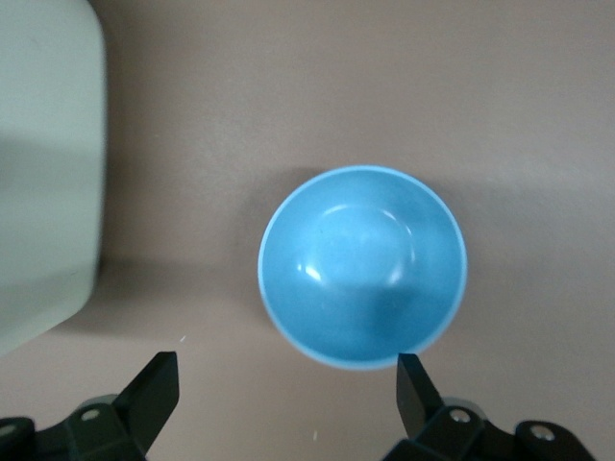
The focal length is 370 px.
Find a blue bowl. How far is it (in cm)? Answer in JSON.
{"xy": [363, 261], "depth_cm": 28.5}
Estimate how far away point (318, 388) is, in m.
0.311
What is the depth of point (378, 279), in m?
0.286
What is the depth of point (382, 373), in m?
0.309
